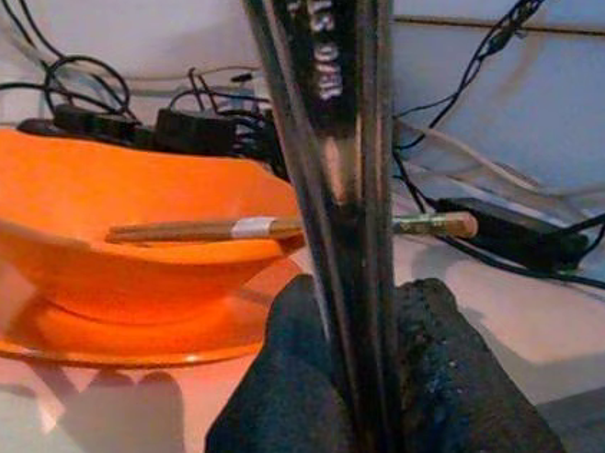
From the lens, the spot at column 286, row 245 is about 10 inches away.
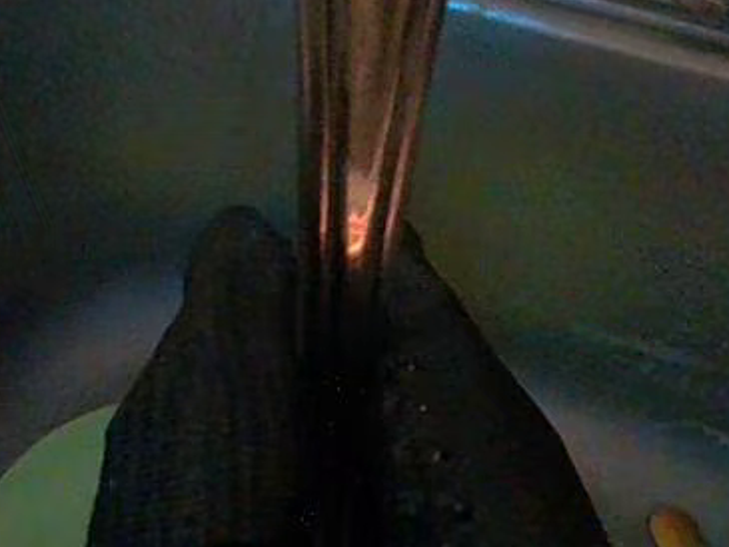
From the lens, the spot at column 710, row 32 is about 11 inches away.
